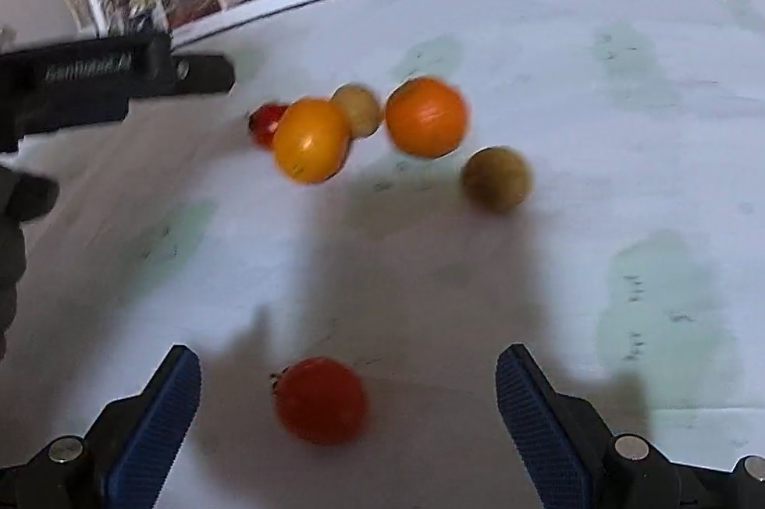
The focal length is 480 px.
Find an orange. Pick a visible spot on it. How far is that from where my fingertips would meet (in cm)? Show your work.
Where the fingertips would meet: pixel (348, 362), depth ≈ 12.9 cm
Orange: pixel (425, 113), depth ≈ 20.0 cm
Forward = object depth − fingertip depth = 20.0 − 12.9 = 7.1 cm
Right of the fingertips ≈ 3.4 cm
Down from the fingertips ≈ -8.7 cm
Distance = √(forward² + right² + down²) = √(7.1² + 3.4² + (-8.7)²) = 11.7 cm
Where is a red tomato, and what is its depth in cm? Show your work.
Pixel: (320, 398)
Edges: (276, 413), (363, 391)
Span in the image = √((363 − 276)² + (413 − 391)²) = 90 px
Real span ≈ 2.6 cm
Distance from the camera = focal length × real span / span in the image = 480 × 2.6 / 90 = 13.9 cm
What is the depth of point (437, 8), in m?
0.339
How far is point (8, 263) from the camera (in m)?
0.151
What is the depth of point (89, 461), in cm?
6.8
